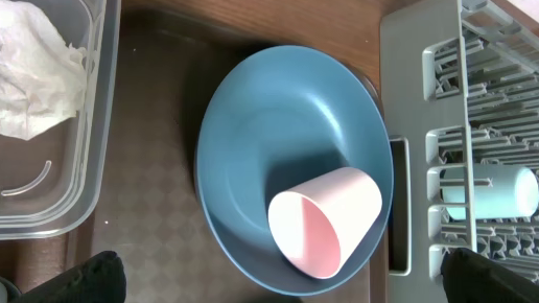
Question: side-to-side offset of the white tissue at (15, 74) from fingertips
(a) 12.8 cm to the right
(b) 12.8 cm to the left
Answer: b

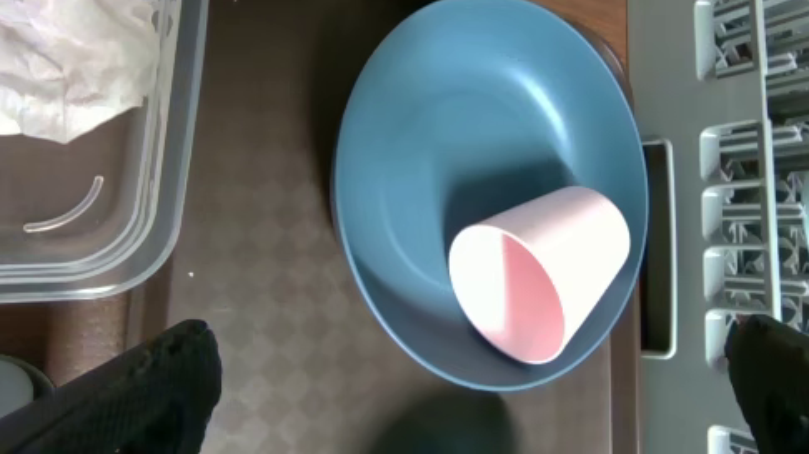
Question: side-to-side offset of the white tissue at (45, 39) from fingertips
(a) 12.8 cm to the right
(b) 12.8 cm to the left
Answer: b

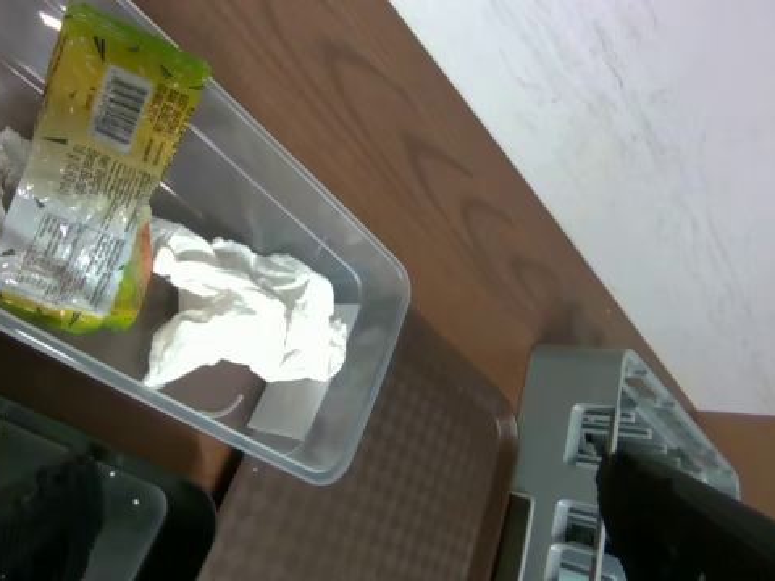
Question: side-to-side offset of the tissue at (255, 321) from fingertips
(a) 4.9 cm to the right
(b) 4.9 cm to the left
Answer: b

